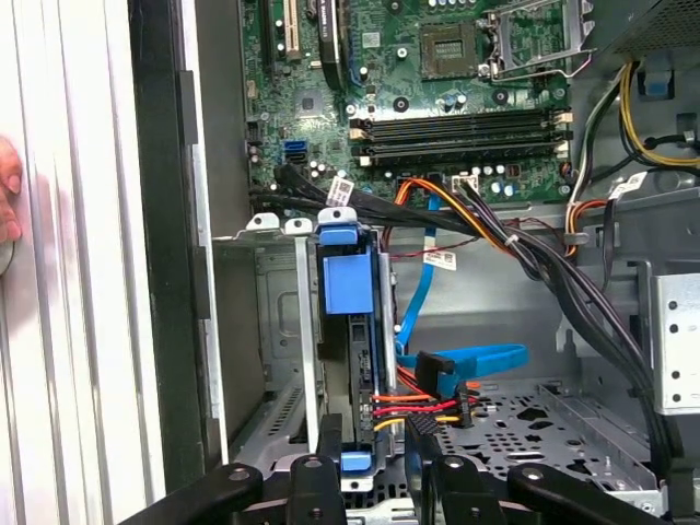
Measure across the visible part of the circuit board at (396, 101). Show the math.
Real size ≈ 24.5 cm
Edge pixels: (246, 101), (567, 101)
Apparent size = 567 - 246 = 321 px
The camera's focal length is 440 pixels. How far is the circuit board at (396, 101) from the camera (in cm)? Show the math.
Distance = focal length · real size / apparent size = 440 · 24.5 / 321 = 33.6 cm
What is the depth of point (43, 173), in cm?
37.1
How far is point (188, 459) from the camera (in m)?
0.19
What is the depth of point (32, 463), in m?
0.38
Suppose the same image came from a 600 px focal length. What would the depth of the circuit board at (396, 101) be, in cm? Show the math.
Distance = focal length · real size / apparent size = 600 · 24.5 / 321 = 45.8 cm
